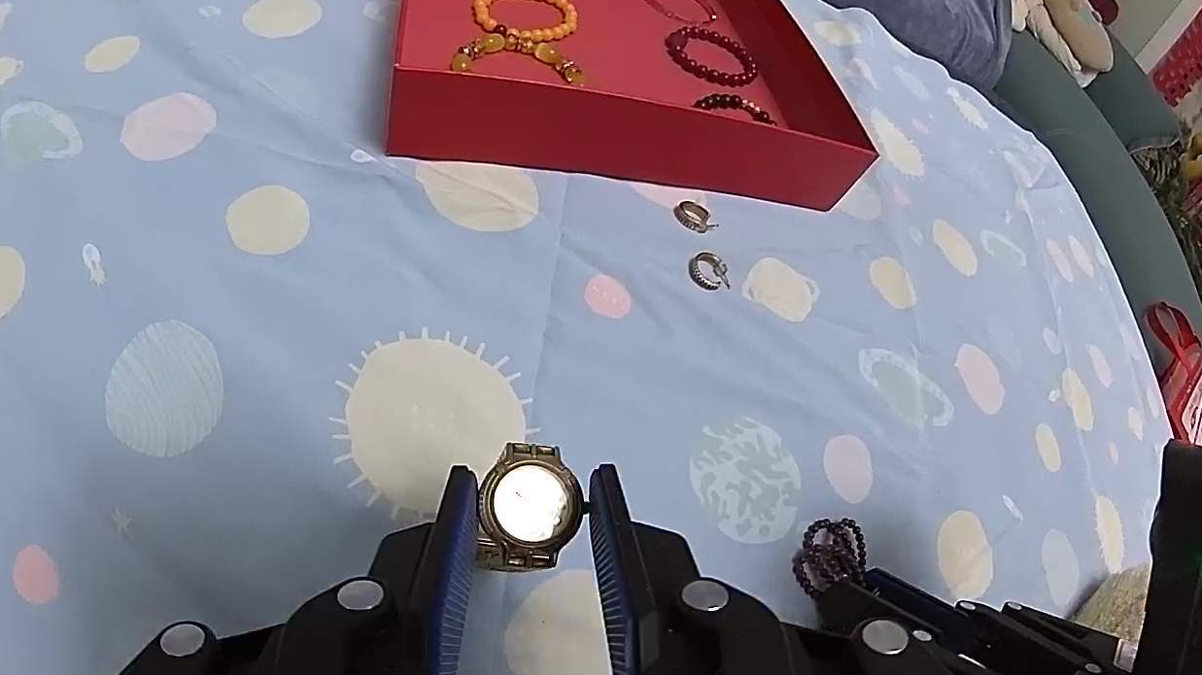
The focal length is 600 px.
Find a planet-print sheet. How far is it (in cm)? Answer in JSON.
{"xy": [132, 341], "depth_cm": 17.9}
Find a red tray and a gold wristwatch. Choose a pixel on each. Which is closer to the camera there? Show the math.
Red tray: pixel (629, 122), depth ~ 23.9 cm
Gold wristwatch: pixel (532, 499), depth ~ 12.4 cm
Comparison: 12.4 < 23.9
Closer to the camera: gold wristwatch
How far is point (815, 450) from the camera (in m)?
0.227
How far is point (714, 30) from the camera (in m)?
0.379
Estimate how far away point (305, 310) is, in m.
0.203
